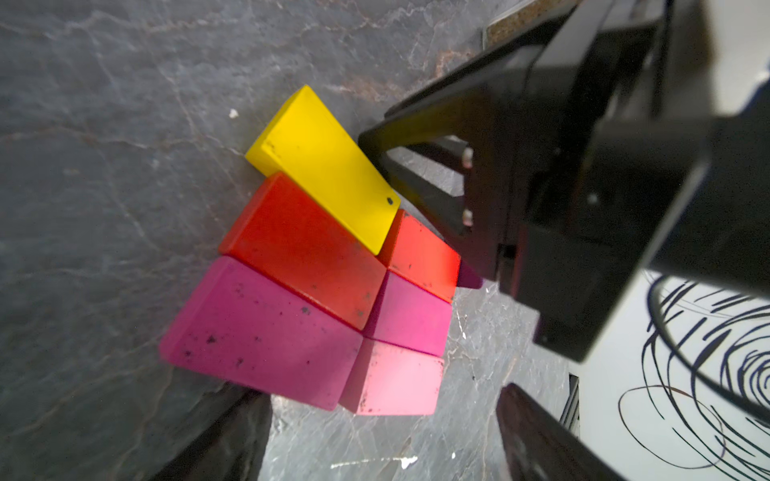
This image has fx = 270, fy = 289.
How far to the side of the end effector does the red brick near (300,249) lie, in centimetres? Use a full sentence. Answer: Measured sideways from the fingers, the position of the red brick near (300,249) is 2.8 cm to the left.
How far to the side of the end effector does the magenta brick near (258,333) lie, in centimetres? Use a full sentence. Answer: Measured sideways from the fingers, the position of the magenta brick near (258,333) is 3.8 cm to the left.
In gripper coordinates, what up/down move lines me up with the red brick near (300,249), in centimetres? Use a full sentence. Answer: The TCP, moving up or down in the gripper frame to center on the red brick near (300,249), needs to go 4.5 cm up.
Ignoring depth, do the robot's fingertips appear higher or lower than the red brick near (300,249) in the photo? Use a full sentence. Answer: In the photo, the robot's fingertips appear lower than the red brick near (300,249).
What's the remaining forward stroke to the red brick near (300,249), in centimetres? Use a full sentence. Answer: Counting only the direction the gripper points, the red brick near (300,249) is ahead of the jaw tips by 1.9 cm.
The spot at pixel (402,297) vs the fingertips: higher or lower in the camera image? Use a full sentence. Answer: In the camera image, the spot at pixel (402,297) appears higher than the fingertips.
